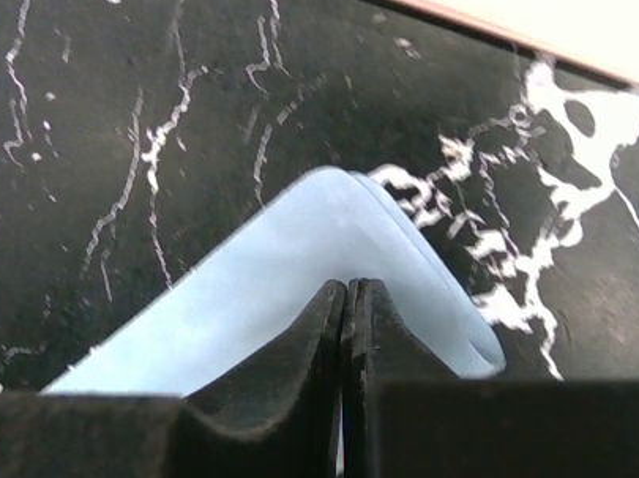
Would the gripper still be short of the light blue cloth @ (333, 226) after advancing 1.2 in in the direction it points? no
